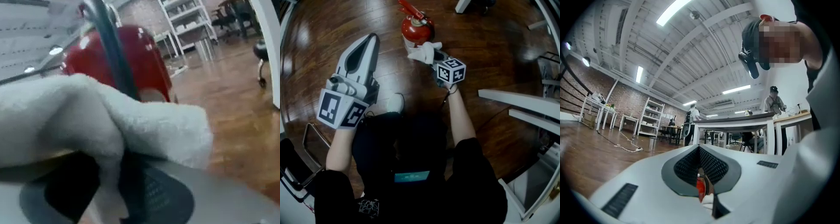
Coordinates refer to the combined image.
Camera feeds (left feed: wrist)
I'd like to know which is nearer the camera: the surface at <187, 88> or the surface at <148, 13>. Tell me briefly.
The surface at <187, 88> is nearer the lens.
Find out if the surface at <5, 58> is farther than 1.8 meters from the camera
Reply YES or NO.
YES
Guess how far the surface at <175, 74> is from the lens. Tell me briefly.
I'd estimate 1.48 meters.
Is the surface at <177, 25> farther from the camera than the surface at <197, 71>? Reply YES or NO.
YES
